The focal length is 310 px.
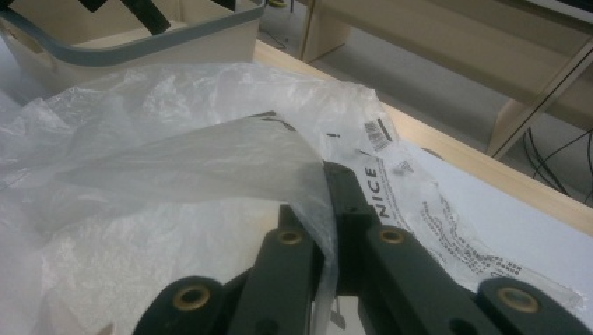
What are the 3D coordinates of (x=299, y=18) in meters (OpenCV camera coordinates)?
(0.031, -1.162, 2.364)

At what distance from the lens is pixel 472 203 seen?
13.56 inches

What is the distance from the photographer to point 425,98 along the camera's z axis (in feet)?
6.317

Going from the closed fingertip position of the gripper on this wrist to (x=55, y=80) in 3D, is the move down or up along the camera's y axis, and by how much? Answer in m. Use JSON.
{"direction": "up", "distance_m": 0.094}

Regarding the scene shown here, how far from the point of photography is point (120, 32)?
44.4 cm

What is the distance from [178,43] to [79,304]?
24.9 centimetres

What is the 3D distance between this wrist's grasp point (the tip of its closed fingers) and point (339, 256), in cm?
3.9

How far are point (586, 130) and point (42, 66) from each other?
1783 mm

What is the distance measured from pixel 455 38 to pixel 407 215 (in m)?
1.422

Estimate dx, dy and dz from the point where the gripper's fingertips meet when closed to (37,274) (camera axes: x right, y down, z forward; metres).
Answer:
(-0.183, 0.066, 0.091)

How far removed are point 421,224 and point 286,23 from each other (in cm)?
229.5

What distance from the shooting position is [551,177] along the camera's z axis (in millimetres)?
1537

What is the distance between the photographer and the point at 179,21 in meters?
0.504

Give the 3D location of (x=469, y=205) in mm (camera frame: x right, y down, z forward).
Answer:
(194, 43, 340)

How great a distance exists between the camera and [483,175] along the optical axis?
0.421 meters

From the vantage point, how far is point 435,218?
282 millimetres

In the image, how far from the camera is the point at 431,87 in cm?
203.8

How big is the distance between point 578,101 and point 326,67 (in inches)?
49.21

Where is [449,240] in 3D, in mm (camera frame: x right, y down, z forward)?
(137, 66, 271)

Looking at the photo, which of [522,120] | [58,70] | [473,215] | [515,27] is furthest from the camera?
[522,120]

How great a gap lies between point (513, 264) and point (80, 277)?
1.180 feet

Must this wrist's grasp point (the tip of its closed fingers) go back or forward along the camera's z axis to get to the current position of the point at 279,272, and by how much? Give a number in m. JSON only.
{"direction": "back", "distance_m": 0.053}

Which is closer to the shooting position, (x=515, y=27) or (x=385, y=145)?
(x=385, y=145)

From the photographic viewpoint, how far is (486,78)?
140.4cm

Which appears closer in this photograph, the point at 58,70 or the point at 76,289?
the point at 76,289

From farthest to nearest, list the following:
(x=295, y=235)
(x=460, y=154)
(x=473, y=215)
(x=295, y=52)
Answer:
1. (x=295, y=52)
2. (x=460, y=154)
3. (x=473, y=215)
4. (x=295, y=235)

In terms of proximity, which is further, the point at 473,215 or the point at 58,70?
the point at 473,215
